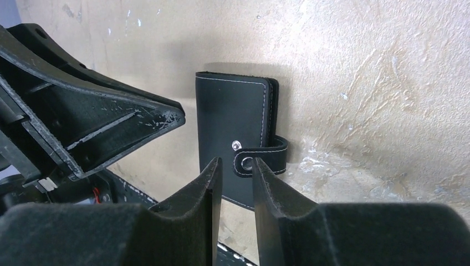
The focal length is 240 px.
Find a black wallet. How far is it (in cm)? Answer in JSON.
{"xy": [237, 98], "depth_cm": 17.3}
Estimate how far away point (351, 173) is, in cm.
15.4
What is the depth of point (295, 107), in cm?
16.6
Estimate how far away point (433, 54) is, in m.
0.113
